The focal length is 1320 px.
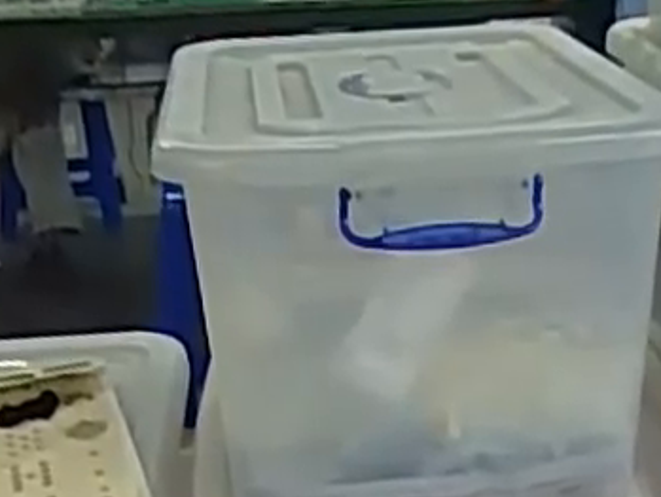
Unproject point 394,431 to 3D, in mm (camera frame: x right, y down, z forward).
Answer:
(62, 176, 1259)

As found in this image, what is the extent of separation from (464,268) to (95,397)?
1.743ft

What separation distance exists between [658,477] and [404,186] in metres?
0.52

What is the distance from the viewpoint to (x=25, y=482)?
136.7 centimetres

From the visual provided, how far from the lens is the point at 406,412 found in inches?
49.05

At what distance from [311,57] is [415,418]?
1.762 feet

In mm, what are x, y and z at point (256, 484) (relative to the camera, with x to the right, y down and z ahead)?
(-71, 230, 1285)

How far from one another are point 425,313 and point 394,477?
166 mm

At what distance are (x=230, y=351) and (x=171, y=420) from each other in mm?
418

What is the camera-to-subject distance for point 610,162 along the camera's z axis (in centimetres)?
112.6

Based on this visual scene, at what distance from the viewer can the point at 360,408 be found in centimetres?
125.5

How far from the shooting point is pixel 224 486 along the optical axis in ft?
4.33

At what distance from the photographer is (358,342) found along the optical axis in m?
1.22

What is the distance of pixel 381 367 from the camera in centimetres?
122.0

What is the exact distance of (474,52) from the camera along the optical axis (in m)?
1.61

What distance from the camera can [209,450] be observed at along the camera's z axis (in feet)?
4.42

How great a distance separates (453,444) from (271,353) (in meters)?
0.20

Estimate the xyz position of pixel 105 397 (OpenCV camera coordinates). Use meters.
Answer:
(-0.261, 0.175, 1.557)
